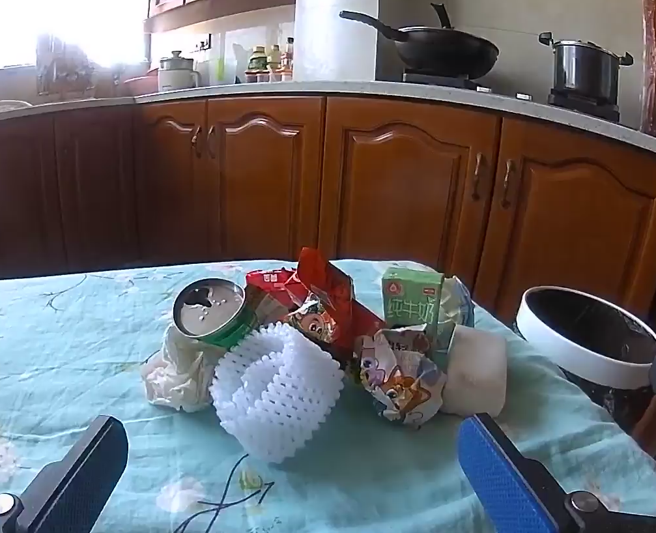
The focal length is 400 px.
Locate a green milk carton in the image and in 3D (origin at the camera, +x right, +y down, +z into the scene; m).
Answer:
(411,296), at (0.073, 0.026, 0.354)

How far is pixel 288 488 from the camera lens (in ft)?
0.781

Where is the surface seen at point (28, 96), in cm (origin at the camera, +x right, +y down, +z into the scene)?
(-126.9, -78.8, 131.5)

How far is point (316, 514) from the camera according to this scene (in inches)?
8.69

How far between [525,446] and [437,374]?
96mm

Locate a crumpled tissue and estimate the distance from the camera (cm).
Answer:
[174, 378], 29.0 cm

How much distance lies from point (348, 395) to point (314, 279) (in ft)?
0.336

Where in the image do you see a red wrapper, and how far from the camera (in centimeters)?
(326, 293), 31.7 centimeters

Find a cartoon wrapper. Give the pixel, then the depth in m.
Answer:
(402, 378), 0.290 m

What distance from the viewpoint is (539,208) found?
33.22 inches

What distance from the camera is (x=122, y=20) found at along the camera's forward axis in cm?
168.4

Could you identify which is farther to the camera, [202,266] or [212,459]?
[202,266]

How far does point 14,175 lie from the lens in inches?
42.57

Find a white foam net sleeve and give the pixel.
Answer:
(279,390)

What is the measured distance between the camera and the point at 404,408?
0.945 feet

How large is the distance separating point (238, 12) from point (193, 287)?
190.3cm

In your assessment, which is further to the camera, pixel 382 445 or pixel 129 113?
pixel 129 113

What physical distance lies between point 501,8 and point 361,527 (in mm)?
1613

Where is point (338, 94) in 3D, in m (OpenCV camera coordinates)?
(0.034, -0.456, 1.022)

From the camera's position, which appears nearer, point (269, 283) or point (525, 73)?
point (269, 283)

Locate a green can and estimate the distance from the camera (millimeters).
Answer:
[217, 313], 294 millimeters

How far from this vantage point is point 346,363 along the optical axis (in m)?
0.319

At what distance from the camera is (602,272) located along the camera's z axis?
801 mm
